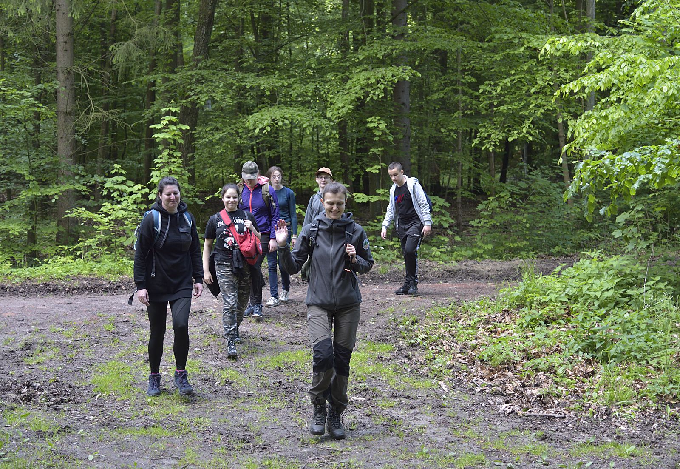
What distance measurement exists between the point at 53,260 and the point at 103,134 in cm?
850

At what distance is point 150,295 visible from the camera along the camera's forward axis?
5.47m

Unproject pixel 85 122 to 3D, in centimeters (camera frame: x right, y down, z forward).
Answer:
(-700, -307, 1602)

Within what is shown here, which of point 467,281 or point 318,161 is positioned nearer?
point 467,281

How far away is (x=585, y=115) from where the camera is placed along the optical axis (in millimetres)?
9305

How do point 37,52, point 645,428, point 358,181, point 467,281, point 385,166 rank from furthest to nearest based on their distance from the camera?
point 358,181
point 37,52
point 385,166
point 467,281
point 645,428

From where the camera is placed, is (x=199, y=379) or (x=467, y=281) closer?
(x=199, y=379)

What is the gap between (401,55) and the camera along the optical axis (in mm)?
16016

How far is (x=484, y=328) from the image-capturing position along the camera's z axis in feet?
25.8

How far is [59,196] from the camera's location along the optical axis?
613 inches

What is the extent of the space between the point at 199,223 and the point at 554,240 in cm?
1012

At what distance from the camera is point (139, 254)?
17.6 feet

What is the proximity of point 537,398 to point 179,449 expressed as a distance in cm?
352

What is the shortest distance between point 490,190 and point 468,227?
5.02ft

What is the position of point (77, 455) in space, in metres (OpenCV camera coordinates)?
(-1.91, 1.61, 4.25)

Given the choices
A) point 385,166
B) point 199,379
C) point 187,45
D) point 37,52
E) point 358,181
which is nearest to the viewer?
point 199,379

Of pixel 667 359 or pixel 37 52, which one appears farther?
pixel 37 52

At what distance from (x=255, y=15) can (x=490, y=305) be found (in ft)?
55.4

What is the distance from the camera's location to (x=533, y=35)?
1510 centimetres

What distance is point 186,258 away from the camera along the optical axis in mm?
5641

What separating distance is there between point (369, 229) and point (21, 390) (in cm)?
1163

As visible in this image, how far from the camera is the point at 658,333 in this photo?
647 centimetres

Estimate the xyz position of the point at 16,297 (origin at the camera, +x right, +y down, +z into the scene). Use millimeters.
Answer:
(-5692, 1114, 10258)
